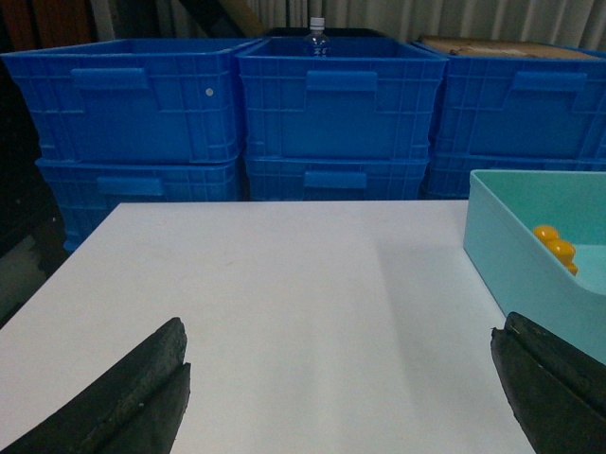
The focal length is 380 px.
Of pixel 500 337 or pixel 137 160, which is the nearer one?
pixel 500 337

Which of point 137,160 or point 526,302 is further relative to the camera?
point 137,160

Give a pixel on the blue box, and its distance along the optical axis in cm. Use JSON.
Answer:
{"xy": [511, 255], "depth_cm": 37.0}

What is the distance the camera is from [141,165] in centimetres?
60.1

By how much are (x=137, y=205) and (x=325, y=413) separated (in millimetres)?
460

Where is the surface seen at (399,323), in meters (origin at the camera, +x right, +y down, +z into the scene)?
(0.085, 0.087, 0.382)

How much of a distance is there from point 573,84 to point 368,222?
383mm

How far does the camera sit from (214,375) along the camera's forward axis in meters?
0.33

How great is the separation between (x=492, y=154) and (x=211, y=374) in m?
0.59

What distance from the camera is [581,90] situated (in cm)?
60.5

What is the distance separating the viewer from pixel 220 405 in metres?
0.30

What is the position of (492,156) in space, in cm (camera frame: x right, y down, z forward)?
(31.1, -14.0, 67.0)

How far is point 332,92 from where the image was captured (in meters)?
0.59

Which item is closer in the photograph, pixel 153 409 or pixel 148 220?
pixel 153 409

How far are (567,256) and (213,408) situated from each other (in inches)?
14.54

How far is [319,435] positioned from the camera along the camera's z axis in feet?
0.92

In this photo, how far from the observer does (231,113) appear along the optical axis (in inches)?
23.32

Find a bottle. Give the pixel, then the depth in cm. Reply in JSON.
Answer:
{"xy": [316, 36], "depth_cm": 83.2}

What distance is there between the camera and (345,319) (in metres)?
0.39
